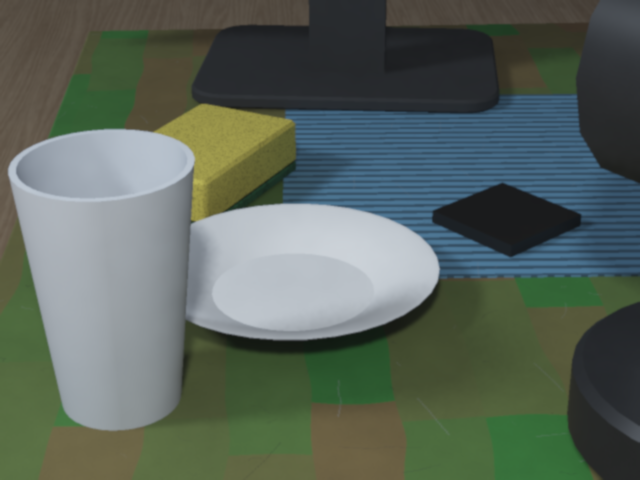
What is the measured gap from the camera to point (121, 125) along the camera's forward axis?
2.926 feet

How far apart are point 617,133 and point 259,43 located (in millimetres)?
557

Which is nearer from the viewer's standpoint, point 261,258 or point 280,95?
point 261,258

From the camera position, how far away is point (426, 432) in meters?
0.564

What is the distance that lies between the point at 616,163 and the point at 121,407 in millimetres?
231

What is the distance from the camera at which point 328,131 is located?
877 millimetres

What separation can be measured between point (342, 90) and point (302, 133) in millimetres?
64

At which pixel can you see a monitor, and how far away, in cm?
(349, 65), 95.2 cm

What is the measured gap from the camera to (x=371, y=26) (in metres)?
0.937

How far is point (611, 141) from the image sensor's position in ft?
1.641

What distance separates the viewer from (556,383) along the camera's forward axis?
59.8cm

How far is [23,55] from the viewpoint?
3010mm

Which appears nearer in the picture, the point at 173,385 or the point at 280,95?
the point at 173,385

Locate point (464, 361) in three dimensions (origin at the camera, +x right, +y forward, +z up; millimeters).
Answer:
(68, 616, -57)

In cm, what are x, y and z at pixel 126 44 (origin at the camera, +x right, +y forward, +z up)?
(-15.6, 105.3, 15.8)

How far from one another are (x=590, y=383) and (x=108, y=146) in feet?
0.755

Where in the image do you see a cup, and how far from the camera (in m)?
(110, 268), 0.522 m

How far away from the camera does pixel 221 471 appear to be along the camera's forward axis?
1.769 feet

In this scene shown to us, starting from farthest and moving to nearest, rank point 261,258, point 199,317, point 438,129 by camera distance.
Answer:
point 438,129 > point 261,258 > point 199,317
